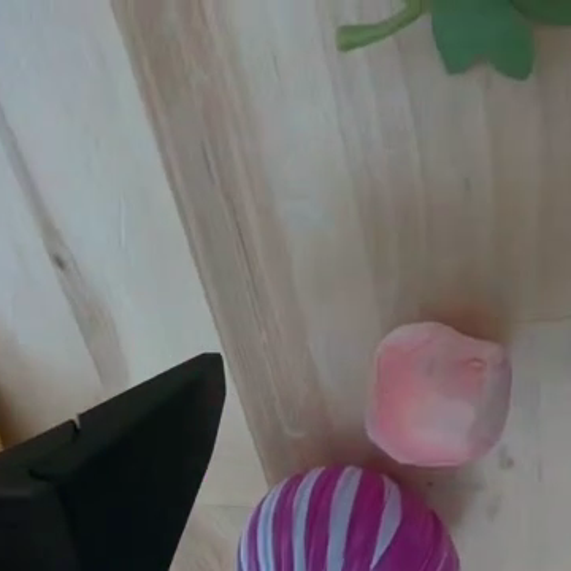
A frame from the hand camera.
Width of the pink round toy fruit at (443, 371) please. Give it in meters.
0.028 m

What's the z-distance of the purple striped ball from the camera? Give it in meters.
0.112 m

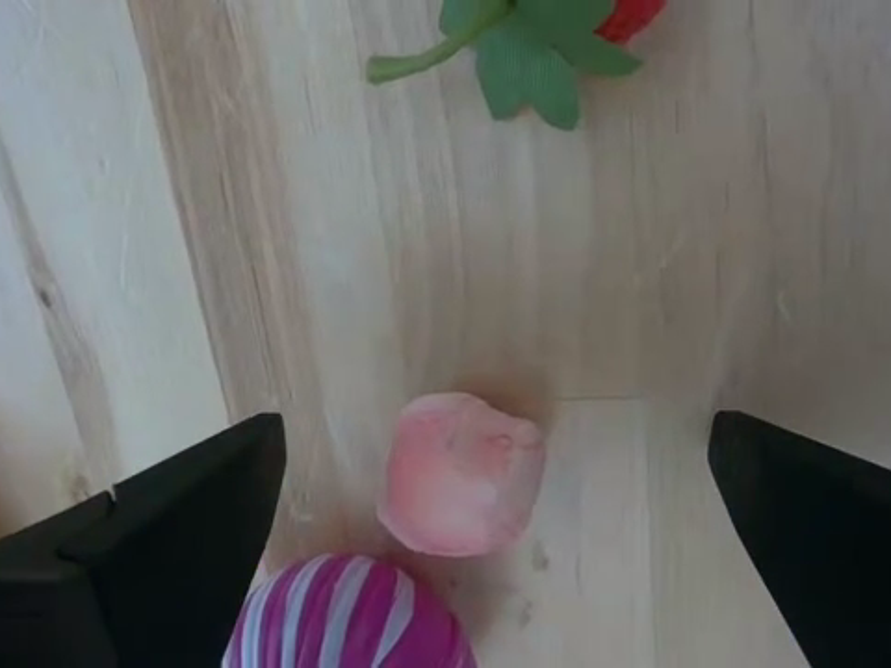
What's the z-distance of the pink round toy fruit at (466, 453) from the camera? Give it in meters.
0.107 m

